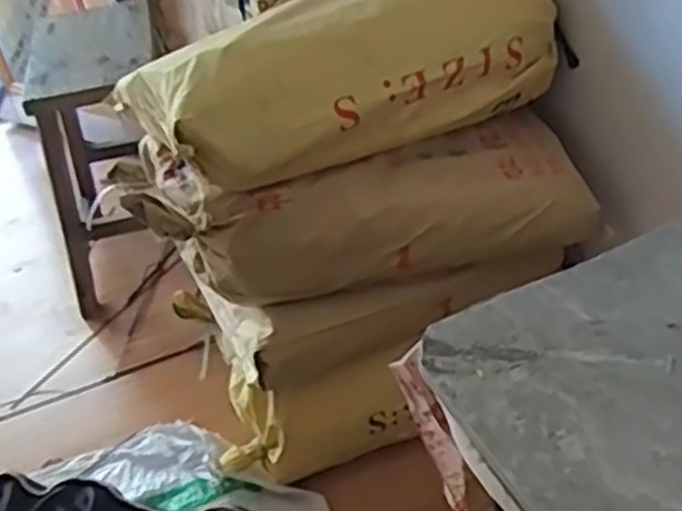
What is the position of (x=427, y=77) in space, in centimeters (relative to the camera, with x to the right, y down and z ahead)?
(12.5, -25.7, 121.4)

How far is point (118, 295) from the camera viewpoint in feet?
6.796

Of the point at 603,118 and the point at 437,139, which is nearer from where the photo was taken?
the point at 437,139

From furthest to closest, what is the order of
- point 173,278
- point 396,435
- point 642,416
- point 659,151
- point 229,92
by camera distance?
point 173,278, point 659,151, point 396,435, point 229,92, point 642,416

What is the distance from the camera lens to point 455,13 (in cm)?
122.2

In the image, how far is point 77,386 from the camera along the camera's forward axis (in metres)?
1.777

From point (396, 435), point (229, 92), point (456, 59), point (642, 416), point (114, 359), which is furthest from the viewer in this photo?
point (114, 359)

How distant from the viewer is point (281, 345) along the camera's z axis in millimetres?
1291

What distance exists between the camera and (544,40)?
4.306 feet

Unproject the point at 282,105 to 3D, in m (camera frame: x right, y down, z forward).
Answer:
(-0.077, -0.202, 1.137)

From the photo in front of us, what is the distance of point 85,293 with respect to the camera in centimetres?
196.3

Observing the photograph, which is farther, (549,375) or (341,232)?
(341,232)

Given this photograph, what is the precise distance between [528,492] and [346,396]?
933mm

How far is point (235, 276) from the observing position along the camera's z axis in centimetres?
124.0

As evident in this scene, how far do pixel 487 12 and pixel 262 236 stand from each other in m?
0.460

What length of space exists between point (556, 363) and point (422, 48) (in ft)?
2.573

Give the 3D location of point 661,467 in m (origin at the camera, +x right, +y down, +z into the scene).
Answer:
(0.170, 0.112, 0.442)

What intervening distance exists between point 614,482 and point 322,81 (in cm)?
82.5

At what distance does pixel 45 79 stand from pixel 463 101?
0.902 meters

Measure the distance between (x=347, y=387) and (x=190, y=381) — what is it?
53.1cm

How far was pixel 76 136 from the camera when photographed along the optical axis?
2037 millimetres

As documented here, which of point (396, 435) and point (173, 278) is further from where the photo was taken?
point (173, 278)

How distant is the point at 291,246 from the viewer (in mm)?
1217
